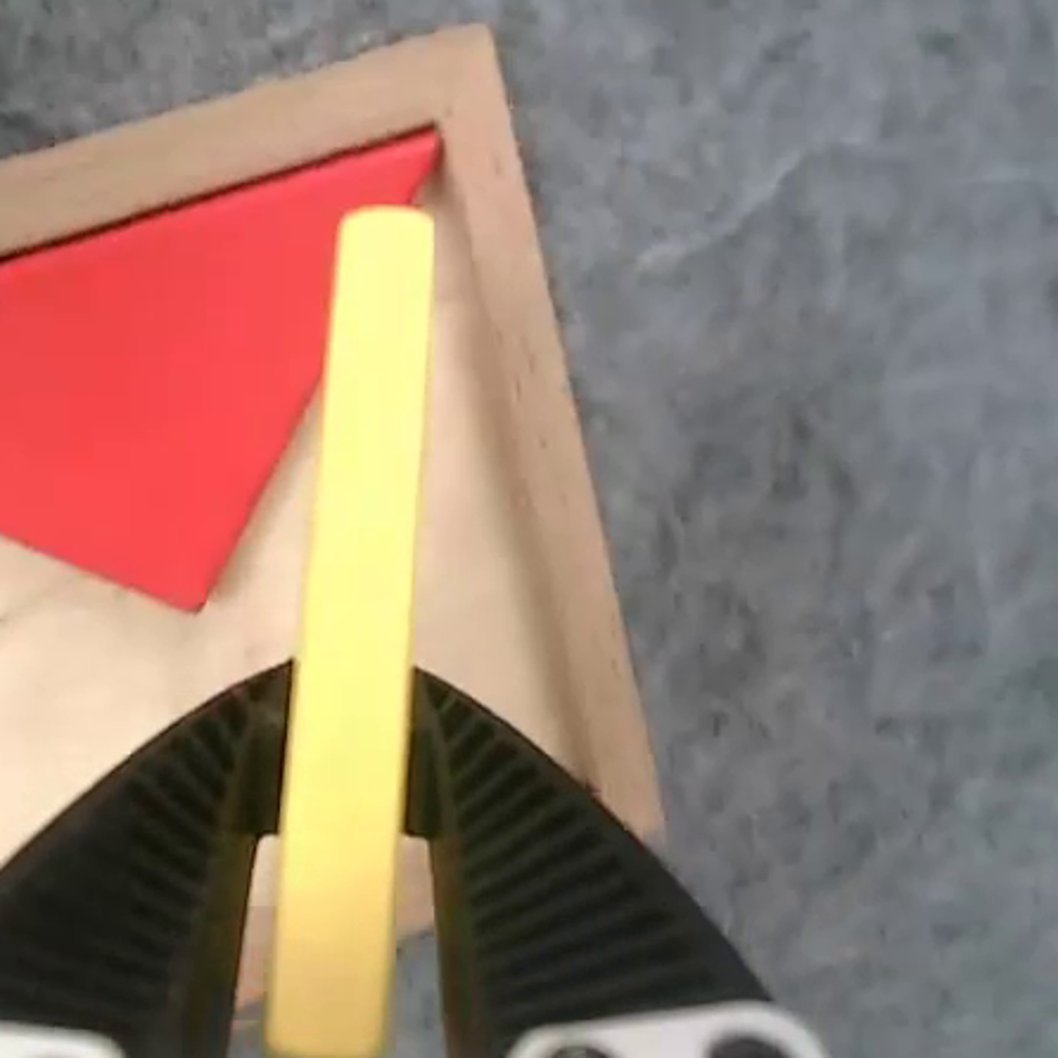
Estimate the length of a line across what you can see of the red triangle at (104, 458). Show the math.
True span ≈ 4.8 cm
Endpoints: (41, 250), (145, 590)
Span in the image = √((145 - 41)² + (590 - 250)²) = 356 px
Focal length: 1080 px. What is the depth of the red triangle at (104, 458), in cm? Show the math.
Distance from the camera = focal length · true span / span in the image = 1080 · 4.8 / 356 = 14.6 cm
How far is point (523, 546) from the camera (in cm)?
17.1
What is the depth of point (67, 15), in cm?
13.8
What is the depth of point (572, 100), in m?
0.158
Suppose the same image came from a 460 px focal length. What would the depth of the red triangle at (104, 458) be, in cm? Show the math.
Distance from the camera = focal length · true span / span in the image = 460 · 4.8 / 356 = 6.2 cm
